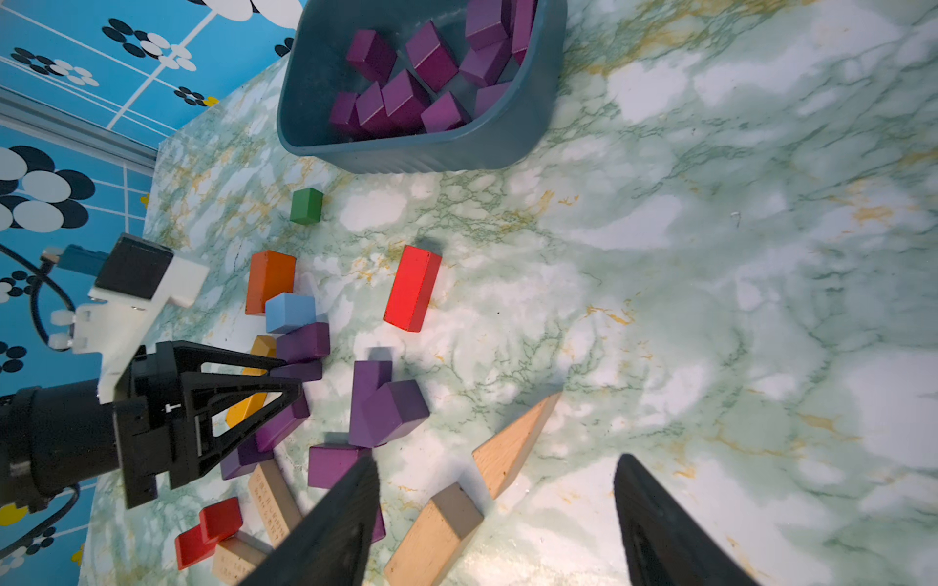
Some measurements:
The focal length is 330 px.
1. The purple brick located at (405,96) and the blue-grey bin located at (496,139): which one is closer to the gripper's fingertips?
the blue-grey bin
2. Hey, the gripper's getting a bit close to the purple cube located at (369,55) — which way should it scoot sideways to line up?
left
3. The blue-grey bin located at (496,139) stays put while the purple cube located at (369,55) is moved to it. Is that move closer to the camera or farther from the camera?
closer
